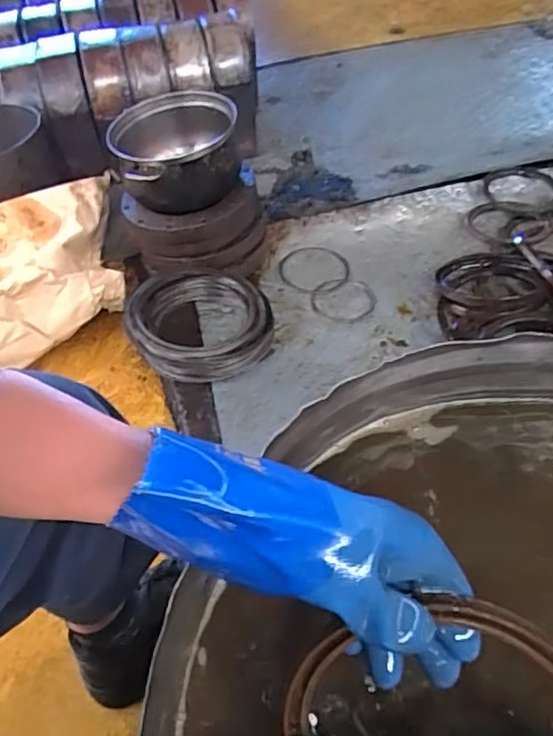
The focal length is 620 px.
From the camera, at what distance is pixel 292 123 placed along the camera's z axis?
1.506 meters

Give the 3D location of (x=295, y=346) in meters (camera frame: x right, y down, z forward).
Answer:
(0.030, -0.036, 1.013)

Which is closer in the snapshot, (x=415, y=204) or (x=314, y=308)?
(x=314, y=308)

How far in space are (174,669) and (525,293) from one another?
82.5 centimetres

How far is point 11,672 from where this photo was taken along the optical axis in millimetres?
734

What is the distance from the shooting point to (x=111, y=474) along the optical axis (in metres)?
0.346

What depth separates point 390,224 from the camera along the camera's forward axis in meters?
1.204

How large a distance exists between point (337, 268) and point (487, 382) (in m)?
0.582

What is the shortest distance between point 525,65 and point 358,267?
111.1cm

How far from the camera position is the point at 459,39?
1.923 metres

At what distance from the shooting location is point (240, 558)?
34.6 centimetres

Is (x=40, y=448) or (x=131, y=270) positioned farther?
(x=131, y=270)

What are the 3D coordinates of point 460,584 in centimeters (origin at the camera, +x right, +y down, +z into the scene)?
(11.0, 12.9, 38.3)

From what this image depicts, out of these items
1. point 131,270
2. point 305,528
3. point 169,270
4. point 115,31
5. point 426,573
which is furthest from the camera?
point 115,31

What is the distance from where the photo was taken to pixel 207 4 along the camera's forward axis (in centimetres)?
157.8

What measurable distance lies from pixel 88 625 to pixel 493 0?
8.459 feet

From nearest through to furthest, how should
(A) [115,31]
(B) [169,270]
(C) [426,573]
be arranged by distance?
(C) [426,573], (B) [169,270], (A) [115,31]

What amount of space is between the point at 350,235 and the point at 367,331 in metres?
0.233

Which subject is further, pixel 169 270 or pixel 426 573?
pixel 169 270

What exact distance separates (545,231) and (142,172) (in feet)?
2.511

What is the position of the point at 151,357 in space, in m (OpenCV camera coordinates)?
(-0.185, -0.016, 0.909)

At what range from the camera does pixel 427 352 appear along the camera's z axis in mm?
525

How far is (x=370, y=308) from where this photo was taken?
3.534 feet
